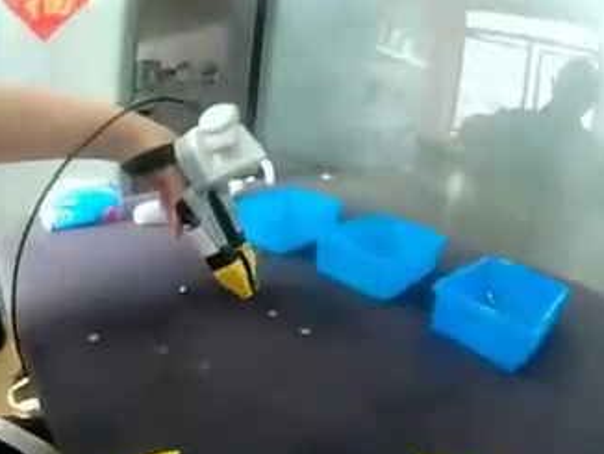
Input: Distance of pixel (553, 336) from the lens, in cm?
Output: 38.8 cm
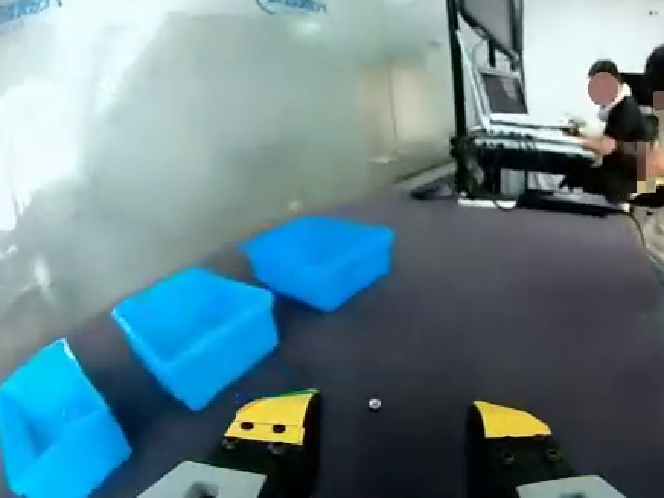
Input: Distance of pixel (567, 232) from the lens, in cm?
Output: 41.7 cm
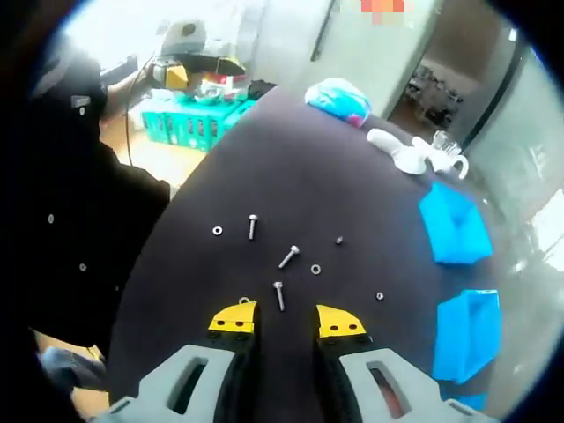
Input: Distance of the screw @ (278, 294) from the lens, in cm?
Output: 15.1 cm
